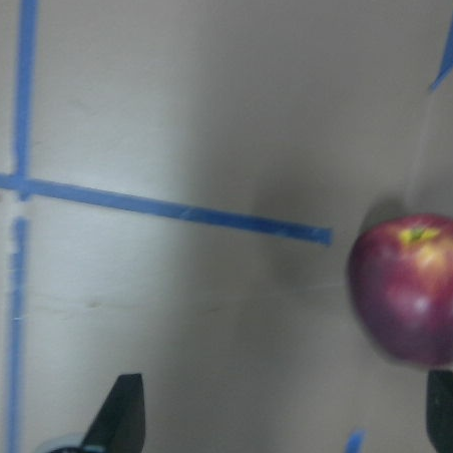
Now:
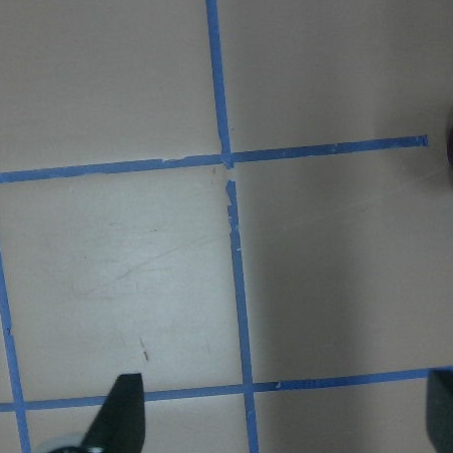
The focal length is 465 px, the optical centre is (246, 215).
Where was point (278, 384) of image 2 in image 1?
out of view
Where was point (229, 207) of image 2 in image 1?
[12, 256]
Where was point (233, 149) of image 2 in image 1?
[32, 174]
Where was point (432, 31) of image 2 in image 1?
[379, 75]
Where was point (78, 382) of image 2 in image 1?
out of view
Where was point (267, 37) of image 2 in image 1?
[117, 12]
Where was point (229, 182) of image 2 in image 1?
[18, 221]
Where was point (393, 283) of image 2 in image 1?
[231, 419]
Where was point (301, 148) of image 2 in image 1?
[137, 199]
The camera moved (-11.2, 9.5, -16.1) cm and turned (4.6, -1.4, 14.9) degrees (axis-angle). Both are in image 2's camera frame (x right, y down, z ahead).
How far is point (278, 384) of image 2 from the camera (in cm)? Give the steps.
In image 1: out of view, so can't triangulate
Depth by eye ≈ 48.6 cm
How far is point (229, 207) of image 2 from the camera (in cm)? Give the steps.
In image 1: (12, 256)
Lens distortion: small
With the camera's turn undone = (12, 256) rotated by (-4.6, 1.4, -14.9) degrees = (46, 351)
Parallax in x = 46 − 229 = -183 px
Pixels from centre = 46 − 246 = -200 px
Depth = (focal length × move right − pixels from centre × move ahead) / parallax = (465 × (-11.2) − (-200) × (-16.1)) / (-183) = (-5208 − 3220) / (-183) = -8428 / (-183) = 46.1 cm
